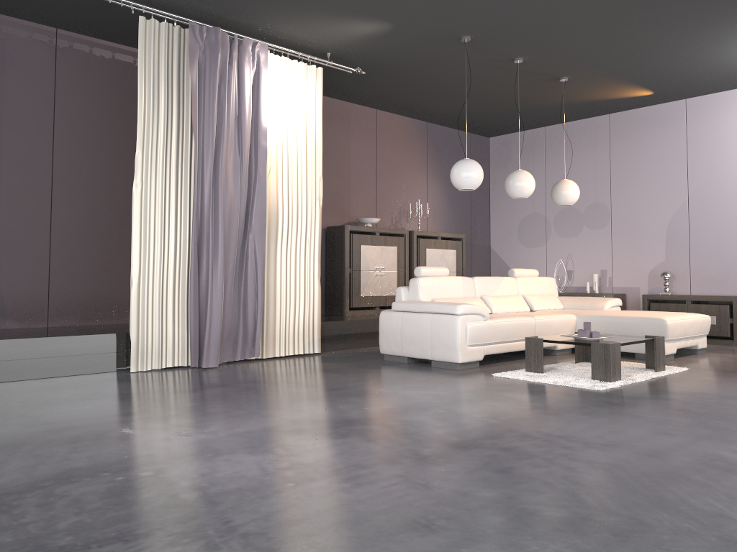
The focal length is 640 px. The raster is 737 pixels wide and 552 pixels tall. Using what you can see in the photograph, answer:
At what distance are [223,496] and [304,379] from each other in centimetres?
253

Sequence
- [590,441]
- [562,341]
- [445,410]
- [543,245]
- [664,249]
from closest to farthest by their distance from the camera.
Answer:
[590,441] < [445,410] < [562,341] < [664,249] < [543,245]

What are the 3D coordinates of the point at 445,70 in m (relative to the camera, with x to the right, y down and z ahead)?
(0.84, -1.89, 6.92)

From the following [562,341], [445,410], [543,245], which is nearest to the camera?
[445,410]

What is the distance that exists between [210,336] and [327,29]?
2914 millimetres

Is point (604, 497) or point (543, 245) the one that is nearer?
point (604, 497)

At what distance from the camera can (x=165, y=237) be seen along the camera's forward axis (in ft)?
17.0

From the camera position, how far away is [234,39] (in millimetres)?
5524

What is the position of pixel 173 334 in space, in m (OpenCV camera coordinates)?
(-1.59, 0.74, 5.20)

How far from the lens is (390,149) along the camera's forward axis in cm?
864

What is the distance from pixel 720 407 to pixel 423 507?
2.46 m

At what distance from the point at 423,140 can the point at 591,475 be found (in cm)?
713

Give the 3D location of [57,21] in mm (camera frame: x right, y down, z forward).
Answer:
(-2738, -1972, 5620)

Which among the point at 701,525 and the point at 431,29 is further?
the point at 431,29

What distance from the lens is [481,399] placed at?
387 cm

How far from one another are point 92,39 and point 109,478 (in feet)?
16.1

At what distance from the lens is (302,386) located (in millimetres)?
4351

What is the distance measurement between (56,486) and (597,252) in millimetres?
7804

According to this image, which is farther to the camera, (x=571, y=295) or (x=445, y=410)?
(x=571, y=295)

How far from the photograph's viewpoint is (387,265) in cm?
794

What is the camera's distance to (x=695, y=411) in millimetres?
3547

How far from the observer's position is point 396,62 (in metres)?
6.65

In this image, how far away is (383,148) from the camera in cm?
856
